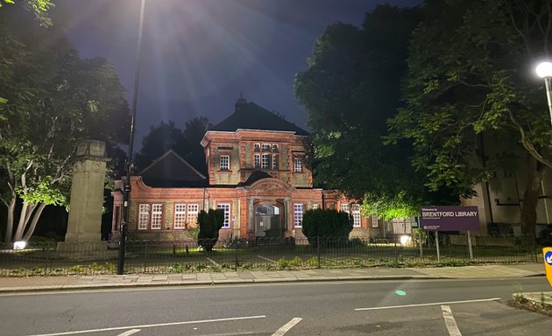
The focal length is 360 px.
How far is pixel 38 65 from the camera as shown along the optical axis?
17781mm

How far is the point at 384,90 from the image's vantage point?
2644 centimetres

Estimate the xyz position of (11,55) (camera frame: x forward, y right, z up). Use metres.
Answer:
(15.07, -11.10, 4.73)

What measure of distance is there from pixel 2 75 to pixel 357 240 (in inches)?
784

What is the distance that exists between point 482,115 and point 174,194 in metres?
25.3

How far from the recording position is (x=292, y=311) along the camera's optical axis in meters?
8.04

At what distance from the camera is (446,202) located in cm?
2672

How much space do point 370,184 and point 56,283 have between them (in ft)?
68.4

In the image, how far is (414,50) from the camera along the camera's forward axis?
22.1m

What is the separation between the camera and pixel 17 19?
16.2 m

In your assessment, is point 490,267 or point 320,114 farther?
point 320,114

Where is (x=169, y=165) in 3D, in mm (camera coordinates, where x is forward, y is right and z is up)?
(35875, -10651, 219)

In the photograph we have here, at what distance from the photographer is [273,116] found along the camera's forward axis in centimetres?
4081

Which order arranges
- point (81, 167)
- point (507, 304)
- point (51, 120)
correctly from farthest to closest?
1. point (51, 120)
2. point (81, 167)
3. point (507, 304)

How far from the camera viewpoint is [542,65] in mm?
8867

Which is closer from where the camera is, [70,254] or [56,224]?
[70,254]

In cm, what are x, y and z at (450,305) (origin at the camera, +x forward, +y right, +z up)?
(878, 428, -338)

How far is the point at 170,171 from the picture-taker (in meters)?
35.6

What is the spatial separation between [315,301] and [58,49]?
20.9 meters

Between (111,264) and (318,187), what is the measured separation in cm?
2512

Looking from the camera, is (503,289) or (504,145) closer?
(503,289)

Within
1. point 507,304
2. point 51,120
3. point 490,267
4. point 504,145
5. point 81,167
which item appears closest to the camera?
point 507,304

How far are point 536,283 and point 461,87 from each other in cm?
1507
